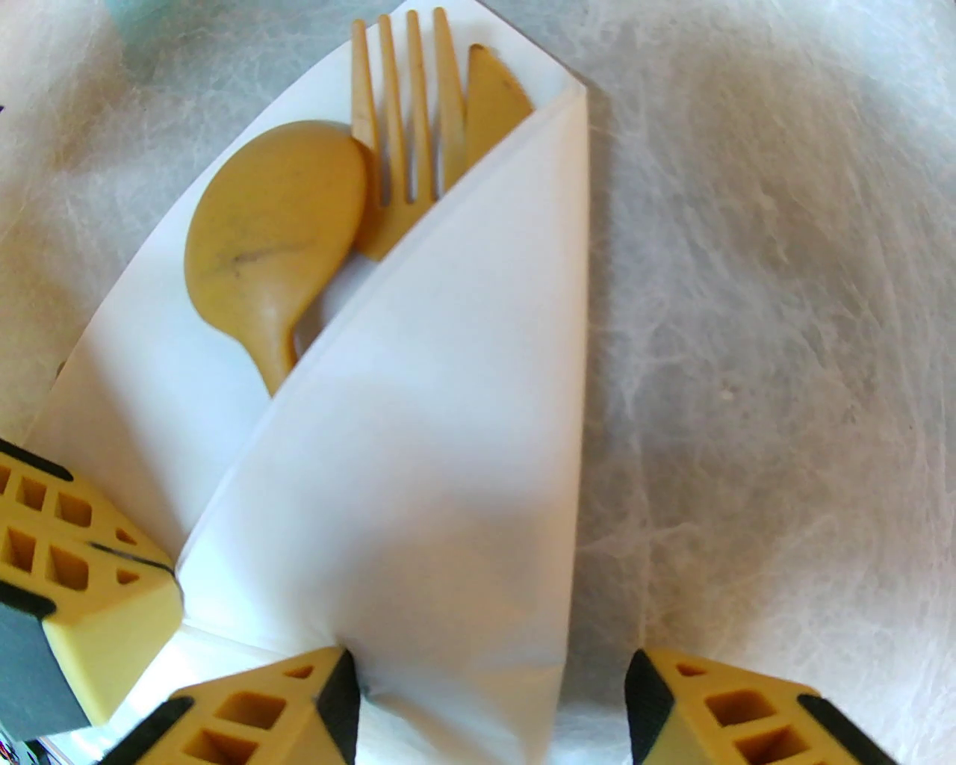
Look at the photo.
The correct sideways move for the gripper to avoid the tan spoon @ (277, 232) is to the right.
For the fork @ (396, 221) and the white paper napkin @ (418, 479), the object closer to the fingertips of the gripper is the white paper napkin.
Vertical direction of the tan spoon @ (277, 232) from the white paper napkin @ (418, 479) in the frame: up
